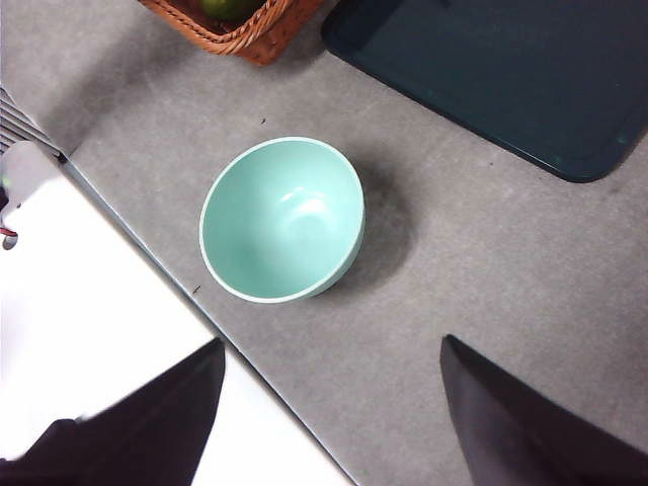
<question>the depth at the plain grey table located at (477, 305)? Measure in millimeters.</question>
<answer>305</answer>
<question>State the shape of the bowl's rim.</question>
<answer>Round</answer>
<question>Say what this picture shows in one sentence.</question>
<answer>A gripper's view of an empty mint-green bowl on a grey surface, with a woven basket and a dark tray partly in view.</answer>
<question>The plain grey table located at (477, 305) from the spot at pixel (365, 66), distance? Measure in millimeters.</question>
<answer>218</answer>
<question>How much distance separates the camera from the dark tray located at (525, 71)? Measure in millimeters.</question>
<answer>339</answer>
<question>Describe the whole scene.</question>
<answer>A pale mint-green bowl sits empty on a grey, speckled surface. Part of a brown woven basket with something green inside is at the top, and a dark tray is at the upper right. A bright white area lies beyond the edge of the surface at the lower left, and two dark gripper fingers reach in from the bottom.</answer>
